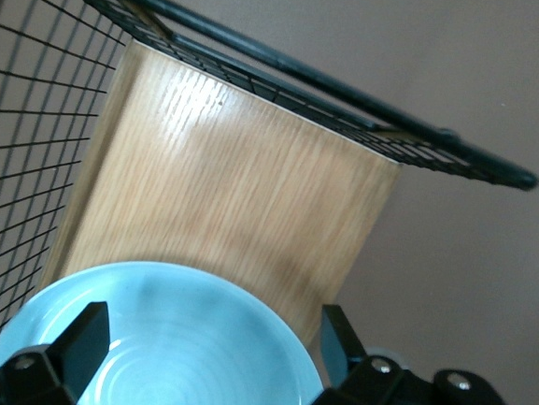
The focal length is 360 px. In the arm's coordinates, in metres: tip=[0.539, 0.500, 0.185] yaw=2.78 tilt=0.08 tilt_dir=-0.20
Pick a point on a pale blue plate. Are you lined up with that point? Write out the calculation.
Pale blue plate: at (197, 341)
Spot straight below the gripper: (223, 295)
Offset right in the picture ≈ -0.014 m
Offset up in the picture ≈ -0.027 m
Picture right, in the arm's axes = (cos(yaw), sin(yaw)) = (cos(2.78), sin(2.78)) = (-0.935, 0.354)
Picture up, in the arm's axes = (-sin(yaw), cos(yaw)) = (-0.354, -0.935)
Move = offset right · picture right + offset up · picture up = -0.014 · (-0.935, 0.354) + (-0.027) · (-0.354, -0.935) = (0.023, 0.020) m
Target = tip + move = (0.539, 0.500) + (0.023, 0.020) = (0.562, 0.520) m
Length of the move = √(0.023² + 0.020²) = 0.030 m
Lined up (within 0.02 m)? 0.030 ≥ 0.02, so no
